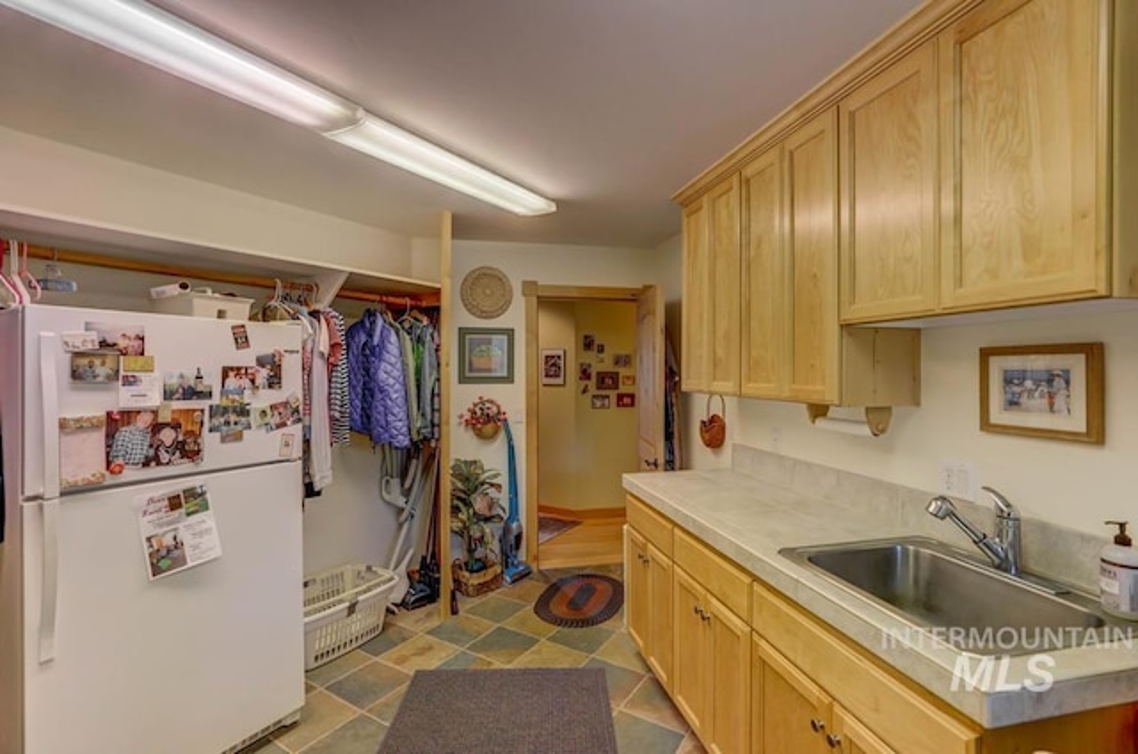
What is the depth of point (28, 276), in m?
1.786
